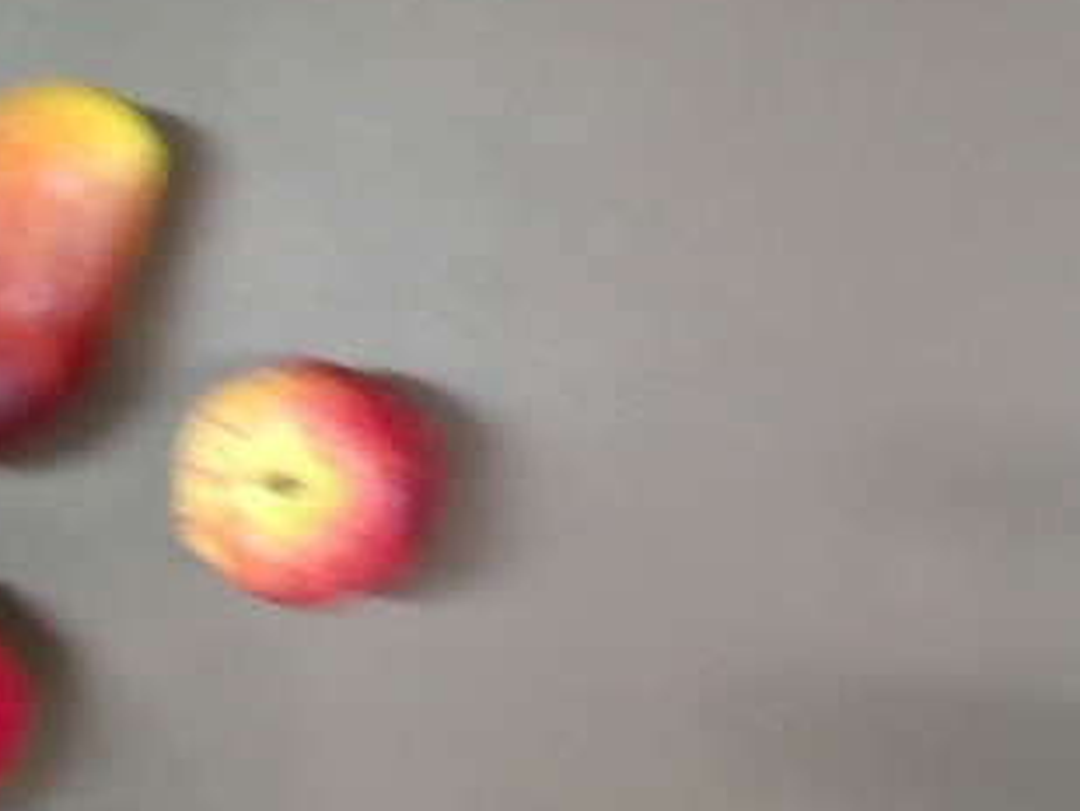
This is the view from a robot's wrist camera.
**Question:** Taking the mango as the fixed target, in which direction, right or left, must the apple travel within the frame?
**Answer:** left

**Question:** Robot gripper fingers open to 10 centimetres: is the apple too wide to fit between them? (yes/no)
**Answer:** no

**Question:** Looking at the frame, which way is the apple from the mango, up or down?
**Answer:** down

